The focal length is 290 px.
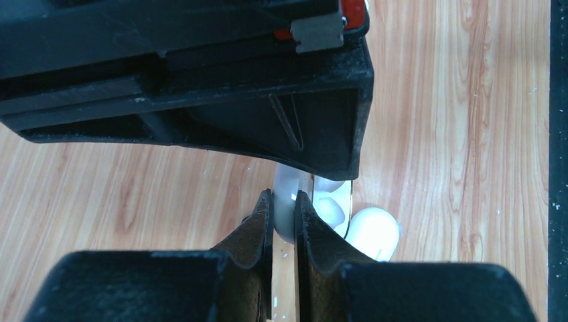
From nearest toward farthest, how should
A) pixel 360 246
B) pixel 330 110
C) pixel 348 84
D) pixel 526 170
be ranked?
1. pixel 348 84
2. pixel 330 110
3. pixel 360 246
4. pixel 526 170

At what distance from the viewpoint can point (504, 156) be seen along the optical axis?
9.92 inches

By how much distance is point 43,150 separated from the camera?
283mm

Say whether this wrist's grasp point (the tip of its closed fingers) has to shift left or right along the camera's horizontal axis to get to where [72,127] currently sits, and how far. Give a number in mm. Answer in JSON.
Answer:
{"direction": "left", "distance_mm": 61}

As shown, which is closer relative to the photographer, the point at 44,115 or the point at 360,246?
the point at 44,115

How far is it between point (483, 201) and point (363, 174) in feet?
0.341

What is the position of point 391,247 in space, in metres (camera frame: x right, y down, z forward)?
(0.079, 0.064, 0.223)

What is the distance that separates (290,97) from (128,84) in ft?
0.140

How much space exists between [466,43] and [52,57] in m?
0.325

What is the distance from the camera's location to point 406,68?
0.905 ft

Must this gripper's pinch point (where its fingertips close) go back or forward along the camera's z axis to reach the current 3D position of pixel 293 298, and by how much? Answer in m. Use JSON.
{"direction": "forward", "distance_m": 0.090}

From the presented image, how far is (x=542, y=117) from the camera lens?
257 millimetres

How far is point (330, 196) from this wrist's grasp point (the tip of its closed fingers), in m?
0.023

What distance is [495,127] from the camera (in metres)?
0.258

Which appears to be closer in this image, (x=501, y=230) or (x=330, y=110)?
(x=330, y=110)

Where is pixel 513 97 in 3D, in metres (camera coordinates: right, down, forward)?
(0.206, -0.061, 0.263)

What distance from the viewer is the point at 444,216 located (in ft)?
0.804

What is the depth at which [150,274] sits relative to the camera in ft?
0.109

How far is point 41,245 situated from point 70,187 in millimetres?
57

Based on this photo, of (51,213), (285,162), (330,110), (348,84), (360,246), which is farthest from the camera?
(51,213)

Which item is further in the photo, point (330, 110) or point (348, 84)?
point (330, 110)

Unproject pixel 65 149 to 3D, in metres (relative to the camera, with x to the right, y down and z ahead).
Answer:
(-0.219, -0.014, 0.281)

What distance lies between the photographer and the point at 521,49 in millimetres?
272

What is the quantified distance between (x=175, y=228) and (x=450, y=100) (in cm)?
27.7

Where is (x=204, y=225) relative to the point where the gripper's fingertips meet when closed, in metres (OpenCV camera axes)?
(-0.074, 0.037, 0.107)

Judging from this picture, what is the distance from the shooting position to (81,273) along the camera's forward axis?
0.109 feet
